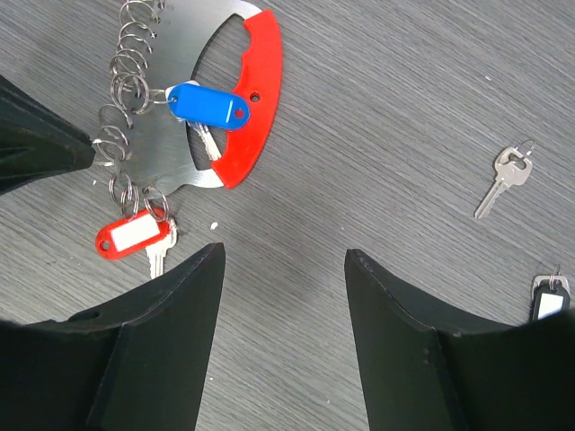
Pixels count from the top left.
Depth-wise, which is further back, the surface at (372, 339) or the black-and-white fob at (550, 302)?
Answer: the black-and-white fob at (550, 302)
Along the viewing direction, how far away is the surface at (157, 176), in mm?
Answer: 222 millimetres
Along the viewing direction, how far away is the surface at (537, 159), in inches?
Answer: 9 inches
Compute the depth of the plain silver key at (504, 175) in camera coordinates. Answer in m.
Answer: 0.23 metres
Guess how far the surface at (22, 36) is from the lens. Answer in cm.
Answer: 22 centimetres
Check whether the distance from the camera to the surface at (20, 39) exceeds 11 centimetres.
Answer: yes
